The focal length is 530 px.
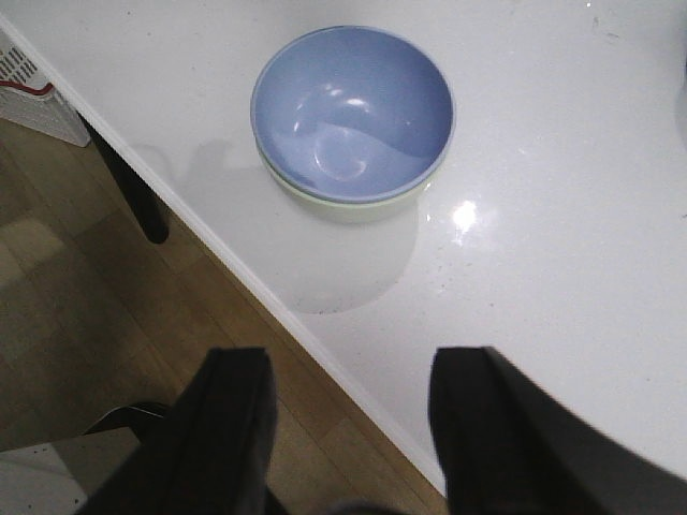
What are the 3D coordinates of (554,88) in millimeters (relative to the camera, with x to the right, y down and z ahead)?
(183, -134, 456)

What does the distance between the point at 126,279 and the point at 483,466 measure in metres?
1.205

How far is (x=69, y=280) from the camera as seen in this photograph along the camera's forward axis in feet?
3.862

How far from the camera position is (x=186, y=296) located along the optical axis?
3.809 ft

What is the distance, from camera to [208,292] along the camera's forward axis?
116.5 centimetres

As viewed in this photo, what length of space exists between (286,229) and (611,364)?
0.237 metres

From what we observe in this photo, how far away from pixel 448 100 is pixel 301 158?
11.3cm

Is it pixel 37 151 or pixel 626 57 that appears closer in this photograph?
pixel 626 57

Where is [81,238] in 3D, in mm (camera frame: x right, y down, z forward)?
(-595, -15, 1225)

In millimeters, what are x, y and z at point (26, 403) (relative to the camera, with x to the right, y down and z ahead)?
(-618, 313, 1052)

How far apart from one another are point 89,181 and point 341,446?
2.836 feet

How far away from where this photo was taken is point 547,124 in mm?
437

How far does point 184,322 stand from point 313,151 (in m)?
0.827

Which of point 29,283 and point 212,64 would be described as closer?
point 212,64

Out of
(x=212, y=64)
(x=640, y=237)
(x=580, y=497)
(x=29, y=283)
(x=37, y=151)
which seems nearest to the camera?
(x=580, y=497)

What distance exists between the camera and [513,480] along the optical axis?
7.9 cm

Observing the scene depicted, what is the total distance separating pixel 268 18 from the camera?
1.617 ft

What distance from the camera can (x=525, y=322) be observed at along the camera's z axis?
35.7cm

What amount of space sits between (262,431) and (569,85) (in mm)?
451

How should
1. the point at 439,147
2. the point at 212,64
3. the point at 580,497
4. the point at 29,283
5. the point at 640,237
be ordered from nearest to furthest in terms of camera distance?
the point at 580,497 → the point at 439,147 → the point at 640,237 → the point at 212,64 → the point at 29,283

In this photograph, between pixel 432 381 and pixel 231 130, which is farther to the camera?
pixel 231 130

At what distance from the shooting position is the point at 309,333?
0.353 meters

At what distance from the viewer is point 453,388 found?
0.097m
